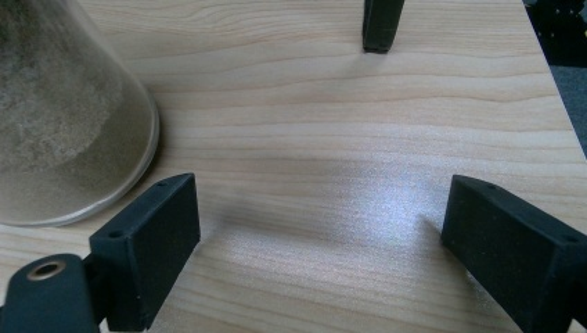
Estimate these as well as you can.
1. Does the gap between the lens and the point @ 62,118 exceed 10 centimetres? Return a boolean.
false
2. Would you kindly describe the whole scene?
A see-through container stands at the upper left on a pale tabletop with a wood-grain pattern. Two black gripper fingers reach in from the lower left and lower right, and another dark piece pokes in at the top. Light reflects off the table between the fingers, and a dark area shows past the table's edge at the right.
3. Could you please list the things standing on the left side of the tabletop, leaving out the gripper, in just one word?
Container
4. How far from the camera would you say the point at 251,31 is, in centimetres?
8.7 centimetres, roughly.
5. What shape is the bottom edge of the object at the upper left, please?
Round and curved
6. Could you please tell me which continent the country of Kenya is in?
Africa
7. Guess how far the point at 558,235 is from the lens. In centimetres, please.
Estimated at 3.3 centimetres.
